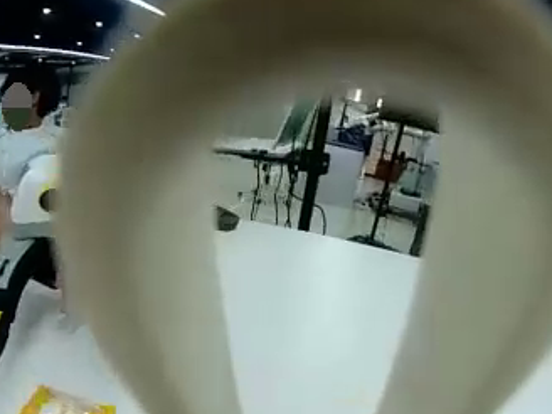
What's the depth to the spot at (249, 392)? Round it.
10 inches
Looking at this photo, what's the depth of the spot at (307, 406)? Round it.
10 inches
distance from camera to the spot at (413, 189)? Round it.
156 inches
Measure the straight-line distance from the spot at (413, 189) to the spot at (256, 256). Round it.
149 inches
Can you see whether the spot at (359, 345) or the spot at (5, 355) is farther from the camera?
The spot at (359, 345)
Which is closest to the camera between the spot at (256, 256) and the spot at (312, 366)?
The spot at (312, 366)
